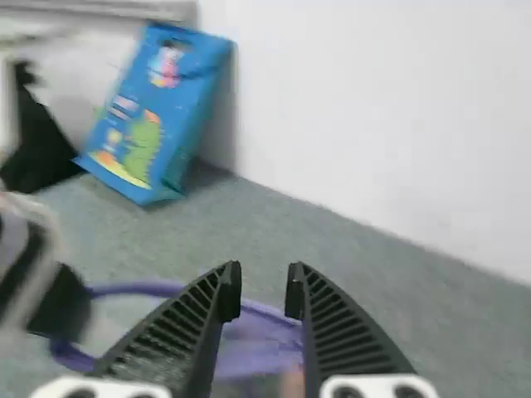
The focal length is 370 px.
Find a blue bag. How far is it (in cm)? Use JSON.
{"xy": [153, 112], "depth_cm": 55.2}
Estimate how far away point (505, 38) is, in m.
0.328
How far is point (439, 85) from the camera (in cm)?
37.9
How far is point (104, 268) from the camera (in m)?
0.428
